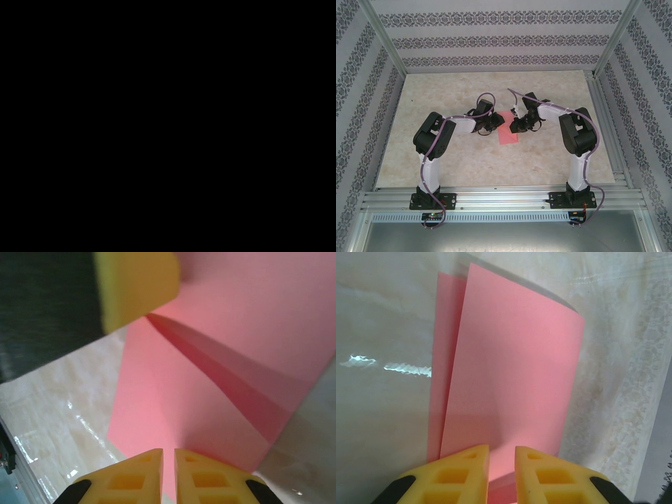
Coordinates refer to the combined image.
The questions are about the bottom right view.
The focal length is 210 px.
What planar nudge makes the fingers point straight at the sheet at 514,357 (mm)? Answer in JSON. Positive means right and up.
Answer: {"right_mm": 6, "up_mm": 39}
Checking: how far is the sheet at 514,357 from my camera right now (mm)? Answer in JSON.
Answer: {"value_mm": 96}
